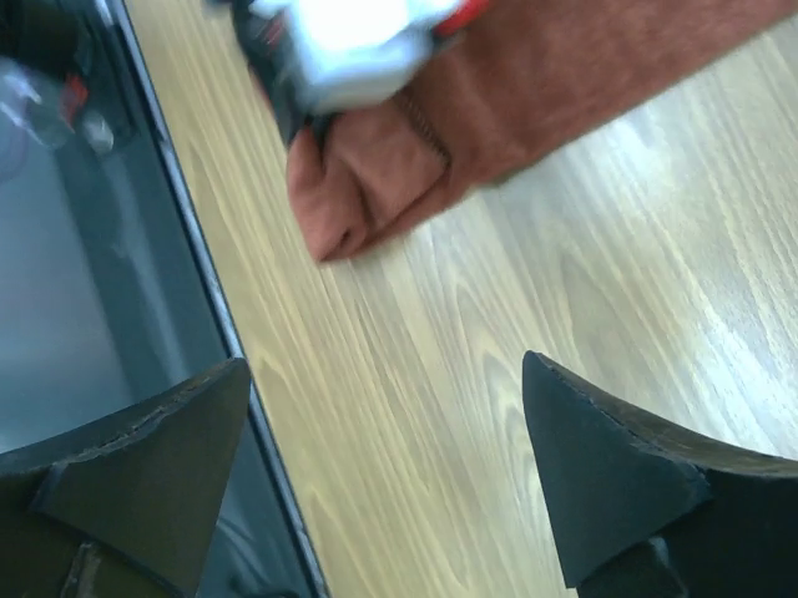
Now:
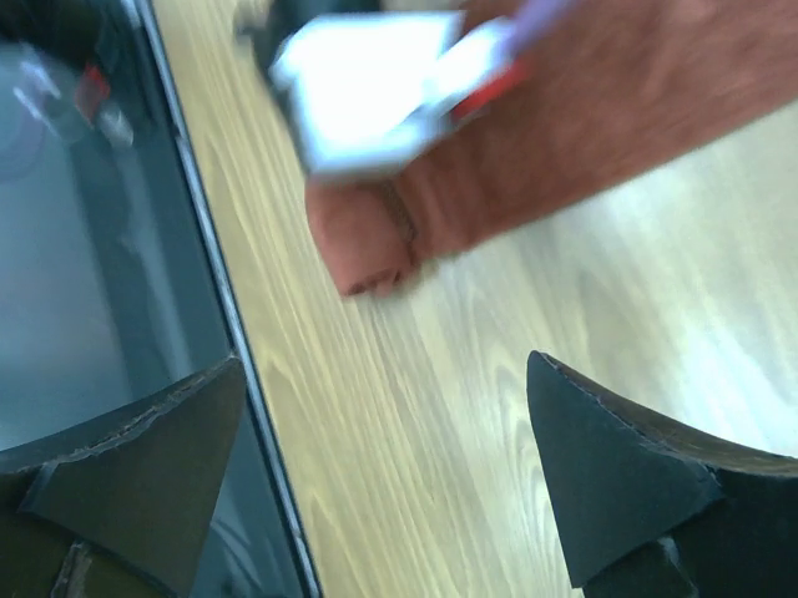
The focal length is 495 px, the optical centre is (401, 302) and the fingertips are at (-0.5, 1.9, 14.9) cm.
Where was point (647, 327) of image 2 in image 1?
[631, 308]
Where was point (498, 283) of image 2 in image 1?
[479, 267]
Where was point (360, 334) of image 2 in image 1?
[348, 327]
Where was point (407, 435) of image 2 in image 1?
[399, 427]
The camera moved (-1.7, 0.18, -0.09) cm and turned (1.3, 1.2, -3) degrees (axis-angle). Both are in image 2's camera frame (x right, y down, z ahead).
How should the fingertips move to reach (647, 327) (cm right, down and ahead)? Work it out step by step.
In image 1: (631, 308)
Lens distortion: small
Without the rotation = (631, 308) rotated by (-1.3, -1.2, 3) degrees = (618, 331)
Shift in x = 618 − 647 = -29 px
Pixels from centre = 618 − 401 = 217 px
Depth = (focal length × move right − pixels from centre × move ahead) ÷ shift = (495 × (-1.7) − 217 × (-0.09)) ÷ (-29) = (-841.5 − (-19.53)) ÷ (-29) = -821.97 ÷ (-29) = 28.3 cm
Right of the camera = (x − centre x) × depth ÷ focal length = (647 − 401) × 28.3 ÷ 495 = 14.1 cm
Down from the camera = (y − centre y) × depth ÷ focal length = (327 − 302) × 28.3 ÷ 495 = 1.4 cm
From the fingertips = (right, down, depth) − fingertips = (14.1, 1.4, 28.3) − (-0.5, 1.9, 14.9) = (14.6, -0.5, 13.4) cm
Between the fingers? no
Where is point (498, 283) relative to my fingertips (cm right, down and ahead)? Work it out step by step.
In image 1: (479, 267)
Lens distortion: small
Without the rotation = (479, 267) rotated by (-1.3, -1.2, 3) degrees = (470, 282)
Shift in x = 470 − 498 = -28 px
Pixels from centre = 470 − 401 = 69 px
Depth = (focal length × move right − pixels from centre × move ahead) ÷ shift = (495 × (-1.7) − 69 × (-0.09)) ÷ (-28) = (-841.5 − (-6.21)) ÷ (-28) = -835.29 ÷ (-28) = 29.8 cm
Right of the camera = (x − centre x) × depth ÷ focal length = (498 − 401) × 29.8 ÷ 495 = 5.8 cm
Down from the camera = (y − centre y) × depth ÷ focal length = (283 − 302) × 29.8 ÷ 495 = -1.1 cm
From the fingertips = (right, down, depth) − fingertips = (5.8, -1.1, 29.8) − (-0.5, 1.9, 14.9) = (6.3, -3.0, 14.9) cm
Between the fingers? no
